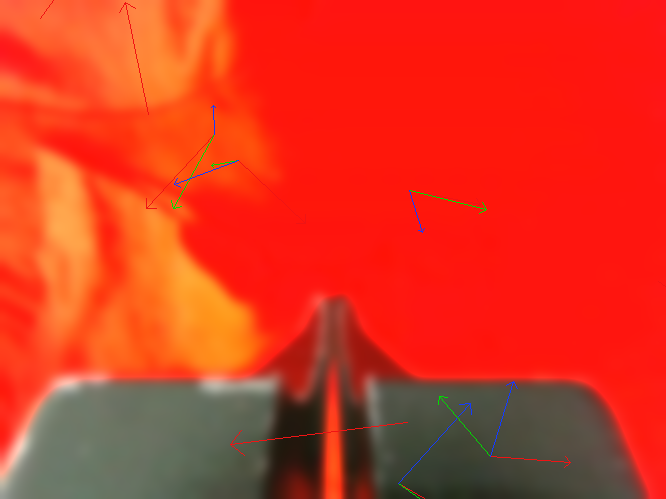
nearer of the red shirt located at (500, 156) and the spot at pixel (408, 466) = spot at pixel (408, 466)
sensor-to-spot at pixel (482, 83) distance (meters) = 0.12
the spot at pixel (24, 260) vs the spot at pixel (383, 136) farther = spot at pixel (24, 260)
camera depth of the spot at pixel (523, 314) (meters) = 0.14
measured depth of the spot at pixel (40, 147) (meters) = 0.18
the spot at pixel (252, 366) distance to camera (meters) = 0.17
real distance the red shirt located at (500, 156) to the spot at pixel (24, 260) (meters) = 0.24
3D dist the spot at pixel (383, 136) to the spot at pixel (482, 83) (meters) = 0.03
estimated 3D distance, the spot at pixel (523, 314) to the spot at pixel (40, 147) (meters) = 0.21
